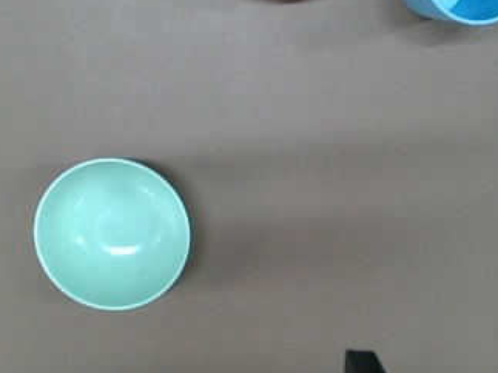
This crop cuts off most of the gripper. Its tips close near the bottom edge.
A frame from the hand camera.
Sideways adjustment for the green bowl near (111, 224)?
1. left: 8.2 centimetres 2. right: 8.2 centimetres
1.
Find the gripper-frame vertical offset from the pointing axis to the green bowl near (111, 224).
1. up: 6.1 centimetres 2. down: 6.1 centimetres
2.
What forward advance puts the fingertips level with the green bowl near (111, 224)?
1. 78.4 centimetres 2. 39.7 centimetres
2.
